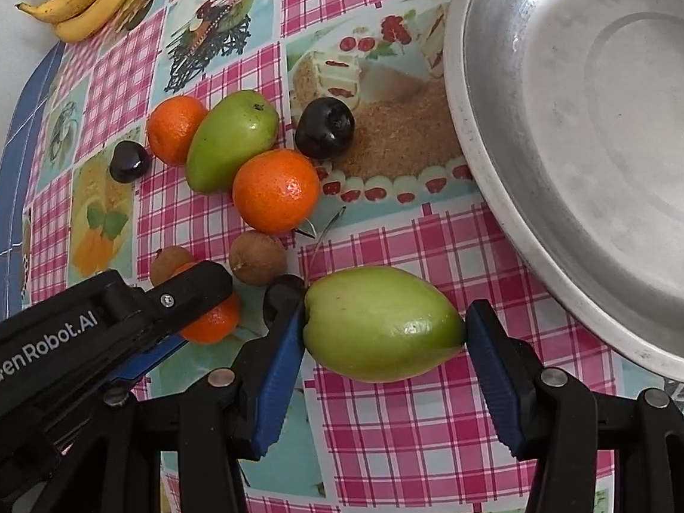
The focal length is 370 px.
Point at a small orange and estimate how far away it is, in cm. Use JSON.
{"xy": [276, 187], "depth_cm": 14.0}
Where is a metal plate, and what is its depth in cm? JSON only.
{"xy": [655, 120], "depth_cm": 12.7}
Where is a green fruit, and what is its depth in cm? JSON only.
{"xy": [379, 325], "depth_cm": 10.2}
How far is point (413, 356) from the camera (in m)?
0.10
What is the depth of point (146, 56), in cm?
25.1
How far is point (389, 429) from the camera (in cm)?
13.4
